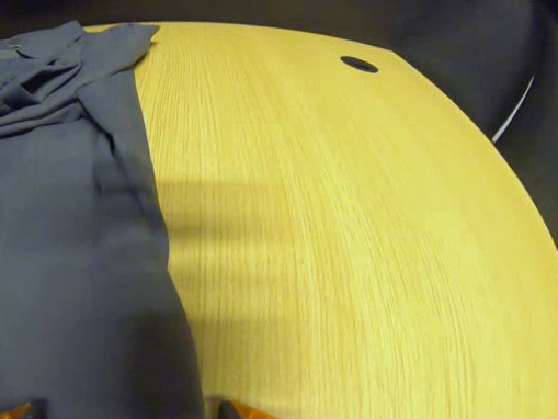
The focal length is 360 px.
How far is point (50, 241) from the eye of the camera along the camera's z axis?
0.504 feet

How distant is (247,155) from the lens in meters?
0.25

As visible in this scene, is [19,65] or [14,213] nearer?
[14,213]

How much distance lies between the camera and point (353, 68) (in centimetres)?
44.5

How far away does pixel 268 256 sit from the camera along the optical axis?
0.625 ft

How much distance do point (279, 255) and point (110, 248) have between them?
90 mm

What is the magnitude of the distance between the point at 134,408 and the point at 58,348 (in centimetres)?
4.5

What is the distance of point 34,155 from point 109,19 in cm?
39.2

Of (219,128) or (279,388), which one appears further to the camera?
(219,128)

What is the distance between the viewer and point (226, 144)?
257 mm

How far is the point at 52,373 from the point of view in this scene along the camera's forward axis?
10.6 centimetres

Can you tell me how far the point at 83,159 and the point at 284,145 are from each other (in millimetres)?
148

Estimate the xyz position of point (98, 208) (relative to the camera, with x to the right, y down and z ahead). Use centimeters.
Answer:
(-9.8, -0.2, 17.5)

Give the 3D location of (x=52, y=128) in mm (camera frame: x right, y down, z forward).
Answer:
(-166, -79, 225)

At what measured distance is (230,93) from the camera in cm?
31.9

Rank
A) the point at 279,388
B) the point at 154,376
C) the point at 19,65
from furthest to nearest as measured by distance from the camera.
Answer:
the point at 19,65
the point at 279,388
the point at 154,376

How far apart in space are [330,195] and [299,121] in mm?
100

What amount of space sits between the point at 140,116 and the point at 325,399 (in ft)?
0.81

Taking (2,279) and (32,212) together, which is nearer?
(2,279)

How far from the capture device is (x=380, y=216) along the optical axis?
0.24 meters

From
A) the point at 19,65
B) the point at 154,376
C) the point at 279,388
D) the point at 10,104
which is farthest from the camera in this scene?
the point at 19,65

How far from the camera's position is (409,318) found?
18.5cm

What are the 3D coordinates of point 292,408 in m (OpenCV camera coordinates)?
(0.014, 0.096, 0.134)
